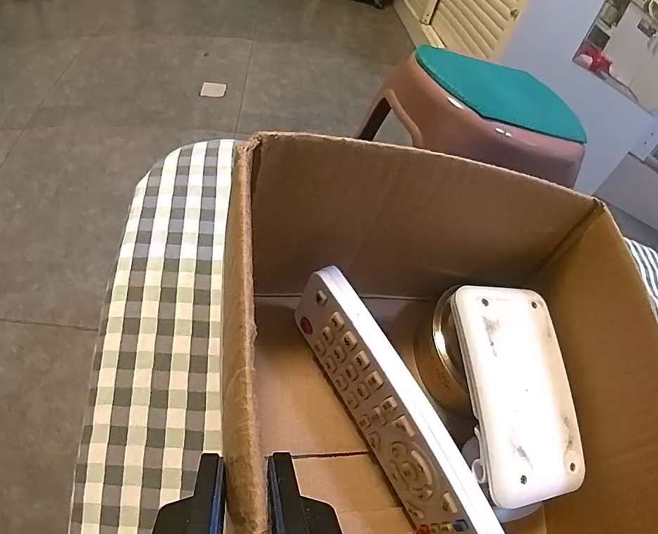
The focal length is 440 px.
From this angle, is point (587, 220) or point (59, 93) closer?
point (587, 220)

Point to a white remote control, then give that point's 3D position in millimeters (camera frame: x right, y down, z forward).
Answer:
(390, 432), at (28, 69, 177)

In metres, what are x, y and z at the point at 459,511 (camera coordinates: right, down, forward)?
(0.057, 0.093, 0.149)

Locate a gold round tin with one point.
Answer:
(439, 347)

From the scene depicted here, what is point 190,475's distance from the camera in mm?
174

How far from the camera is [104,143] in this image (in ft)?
3.20

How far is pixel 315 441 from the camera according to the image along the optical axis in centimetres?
19.2

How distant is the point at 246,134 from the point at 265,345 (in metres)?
0.98

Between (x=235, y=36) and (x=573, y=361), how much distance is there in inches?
62.45

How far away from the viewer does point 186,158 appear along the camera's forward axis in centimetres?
28.7

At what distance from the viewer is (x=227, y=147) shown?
0.990 ft

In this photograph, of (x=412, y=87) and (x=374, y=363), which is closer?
(x=374, y=363)

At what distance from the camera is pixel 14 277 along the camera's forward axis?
0.71m

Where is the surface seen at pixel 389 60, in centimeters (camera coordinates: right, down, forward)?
(27.0, -82.6, 158.2)

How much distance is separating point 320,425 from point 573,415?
0.424 ft

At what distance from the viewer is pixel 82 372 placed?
0.65 meters

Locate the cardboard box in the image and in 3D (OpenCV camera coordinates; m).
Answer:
(242, 326), at (-0.023, 0.016, 0.111)

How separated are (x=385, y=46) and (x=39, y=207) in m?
1.45

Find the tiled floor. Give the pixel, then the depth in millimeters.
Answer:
(13, 227), 777 millimeters

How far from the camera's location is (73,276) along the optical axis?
75.1 centimetres

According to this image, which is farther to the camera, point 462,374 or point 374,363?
point 462,374
